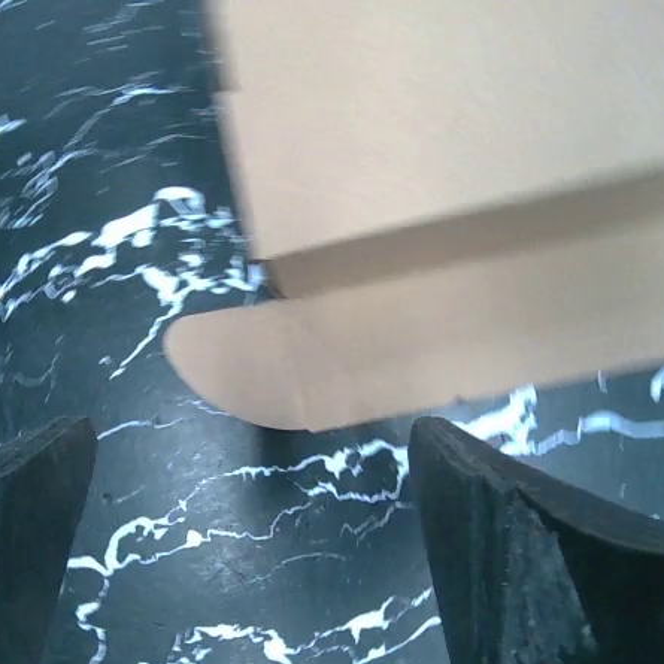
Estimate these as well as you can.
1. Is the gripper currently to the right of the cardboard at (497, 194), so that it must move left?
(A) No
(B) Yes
(A)
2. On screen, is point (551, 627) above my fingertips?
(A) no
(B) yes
(A)
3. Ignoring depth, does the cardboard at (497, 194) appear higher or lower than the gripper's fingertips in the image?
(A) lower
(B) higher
(B)
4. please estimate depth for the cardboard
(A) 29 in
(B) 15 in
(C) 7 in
(C)
